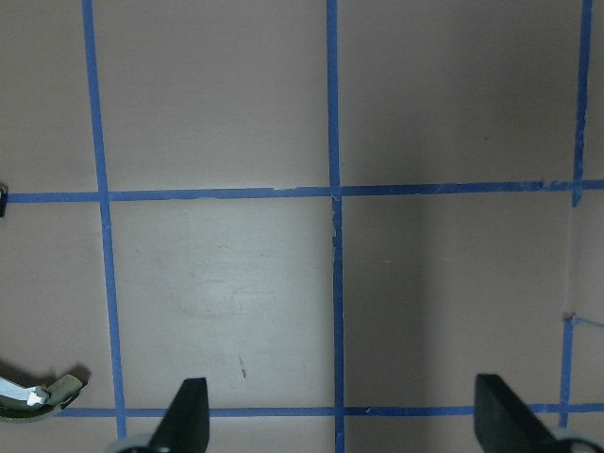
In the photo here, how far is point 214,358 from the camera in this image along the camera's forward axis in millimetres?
474

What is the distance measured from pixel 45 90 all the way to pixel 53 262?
0.586ft

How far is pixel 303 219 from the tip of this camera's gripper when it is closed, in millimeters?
299

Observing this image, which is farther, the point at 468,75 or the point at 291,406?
the point at 291,406

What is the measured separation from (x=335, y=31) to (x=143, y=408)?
44.6cm

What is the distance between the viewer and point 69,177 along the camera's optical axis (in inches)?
17.85

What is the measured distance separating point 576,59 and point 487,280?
23.2 cm

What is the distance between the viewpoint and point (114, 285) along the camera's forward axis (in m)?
0.47

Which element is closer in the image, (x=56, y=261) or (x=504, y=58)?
(x=504, y=58)

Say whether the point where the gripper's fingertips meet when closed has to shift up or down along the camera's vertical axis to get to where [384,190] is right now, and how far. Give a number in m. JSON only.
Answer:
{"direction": "up", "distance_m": 0.096}

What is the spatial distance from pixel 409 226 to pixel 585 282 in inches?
7.57

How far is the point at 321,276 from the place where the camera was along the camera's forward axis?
45.9 cm

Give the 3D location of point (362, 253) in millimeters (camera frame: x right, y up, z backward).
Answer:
(61, -26, -454)

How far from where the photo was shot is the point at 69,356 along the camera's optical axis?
47.9cm

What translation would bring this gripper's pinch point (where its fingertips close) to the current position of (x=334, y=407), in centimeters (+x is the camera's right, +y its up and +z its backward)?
(2.0, -13.8, -31.6)

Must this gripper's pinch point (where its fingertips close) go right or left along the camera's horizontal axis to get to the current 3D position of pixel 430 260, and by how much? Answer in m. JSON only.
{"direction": "right", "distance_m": 0.118}

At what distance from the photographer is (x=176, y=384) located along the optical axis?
479mm

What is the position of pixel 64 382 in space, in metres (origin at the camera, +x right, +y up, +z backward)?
(-0.256, -0.165, -0.466)

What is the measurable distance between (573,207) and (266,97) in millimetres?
328

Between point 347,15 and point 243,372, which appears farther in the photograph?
point 243,372

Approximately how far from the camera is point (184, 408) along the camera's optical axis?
0.407 ft

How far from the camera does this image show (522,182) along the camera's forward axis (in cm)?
44.0

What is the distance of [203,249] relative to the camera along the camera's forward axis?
1.505 feet

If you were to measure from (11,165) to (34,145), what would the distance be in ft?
0.11

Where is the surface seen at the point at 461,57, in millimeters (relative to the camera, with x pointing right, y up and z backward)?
(153, 167, -426)
